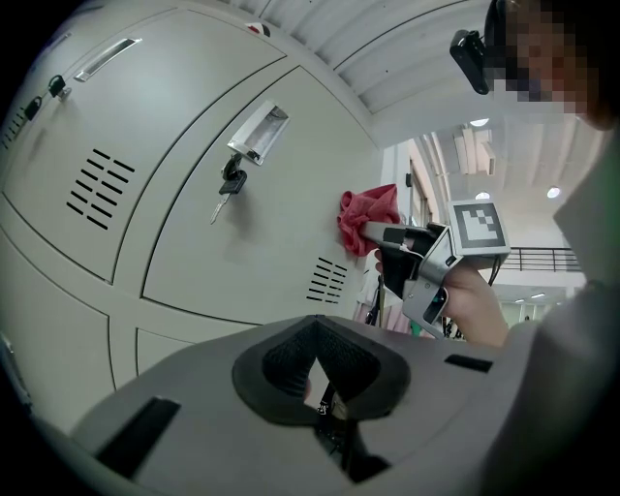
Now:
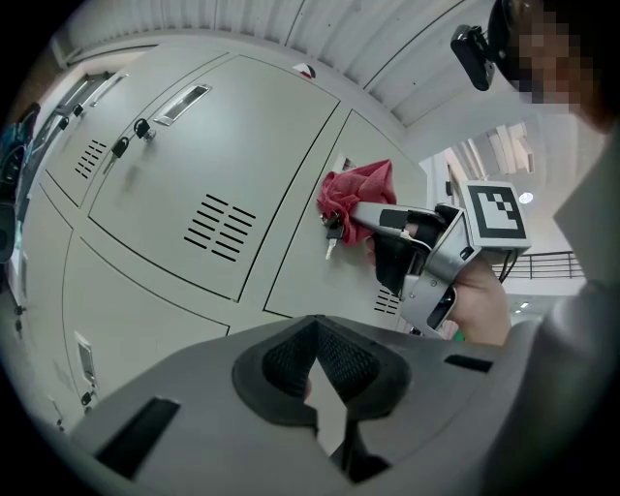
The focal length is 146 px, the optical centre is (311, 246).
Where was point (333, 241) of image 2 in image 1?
[226, 197]
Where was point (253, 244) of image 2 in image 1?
[127, 205]
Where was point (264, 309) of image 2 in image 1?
[142, 296]
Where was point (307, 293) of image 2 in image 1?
[199, 275]
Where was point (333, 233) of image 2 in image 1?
[229, 187]
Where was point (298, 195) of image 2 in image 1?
[196, 141]
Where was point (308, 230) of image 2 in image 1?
[202, 185]
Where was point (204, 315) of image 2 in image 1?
[85, 300]
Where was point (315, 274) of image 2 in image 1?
[209, 248]
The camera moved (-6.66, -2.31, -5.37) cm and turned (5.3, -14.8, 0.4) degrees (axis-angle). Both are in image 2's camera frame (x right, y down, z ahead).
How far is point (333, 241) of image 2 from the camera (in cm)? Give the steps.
In image 1: (226, 197)
Lens distortion: too large to triangulate
Estimated depth: about 17.7 cm
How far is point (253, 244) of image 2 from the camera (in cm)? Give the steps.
In image 1: (127, 205)
Lens distortion: too large to triangulate
Estimated depth: about 16.7 cm
